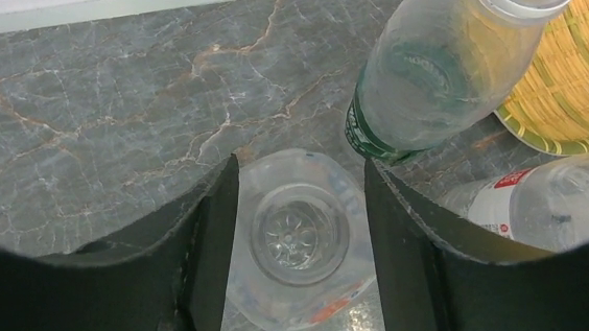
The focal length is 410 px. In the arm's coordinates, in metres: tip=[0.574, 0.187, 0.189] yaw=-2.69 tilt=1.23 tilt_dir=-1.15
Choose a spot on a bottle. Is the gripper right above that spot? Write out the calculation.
Bottle: pixel (453, 48)
Where the gripper would land: (290, 217)
Gap right in the picture ≈ 0.054 m
Gap up in the picture ≈ 0.040 m
Picture right, in the arm's axes = (cos(yaw), sin(yaw)) = (cos(-2.69), sin(-2.69)) = (-0.900, -0.436)
Picture up, in the arm's axes = (-sin(yaw), cos(yaw)) = (0.436, -0.900)
Move = gap right × picture right + gap up × picture up = 0.054 × (-0.900, -0.436) + 0.040 × (0.436, -0.900) = (-0.031, -0.060) m
New position = tip + move = (0.574, 0.187) + (-0.031, -0.060) = (0.543, 0.127) m
Length of the move = √((-0.031)² + (-0.060)²) = 0.068 m
Lined up (within 0.02 m)? 0.068 ≥ 0.02, so no
